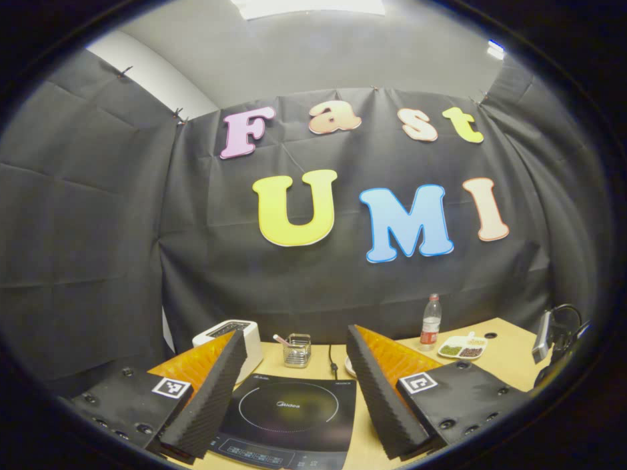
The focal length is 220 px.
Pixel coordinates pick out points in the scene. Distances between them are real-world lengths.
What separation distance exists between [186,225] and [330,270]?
0.71m

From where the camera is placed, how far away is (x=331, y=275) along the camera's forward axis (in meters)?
0.80

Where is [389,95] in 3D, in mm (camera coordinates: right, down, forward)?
(463, -900, 912)

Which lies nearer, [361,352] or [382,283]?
[361,352]

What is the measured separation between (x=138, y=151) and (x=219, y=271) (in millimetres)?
864

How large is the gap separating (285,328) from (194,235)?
62.6 cm

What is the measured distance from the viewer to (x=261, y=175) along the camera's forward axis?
90.5 centimetres

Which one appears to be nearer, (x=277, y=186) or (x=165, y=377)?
(x=165, y=377)

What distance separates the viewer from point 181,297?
0.83 m

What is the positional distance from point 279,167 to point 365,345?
36.04 inches

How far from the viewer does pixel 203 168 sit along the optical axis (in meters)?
0.96

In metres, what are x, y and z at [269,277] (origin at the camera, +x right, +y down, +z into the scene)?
(-0.172, 0.190, 0.819)

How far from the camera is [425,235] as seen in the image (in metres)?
0.78

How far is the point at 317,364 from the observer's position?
60.1cm

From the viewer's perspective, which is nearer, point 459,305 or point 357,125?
point 459,305

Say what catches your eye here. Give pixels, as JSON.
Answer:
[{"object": "cooktop", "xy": [289, 418]}]

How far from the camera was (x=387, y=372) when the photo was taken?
0.08 meters

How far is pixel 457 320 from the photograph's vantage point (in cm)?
69.5
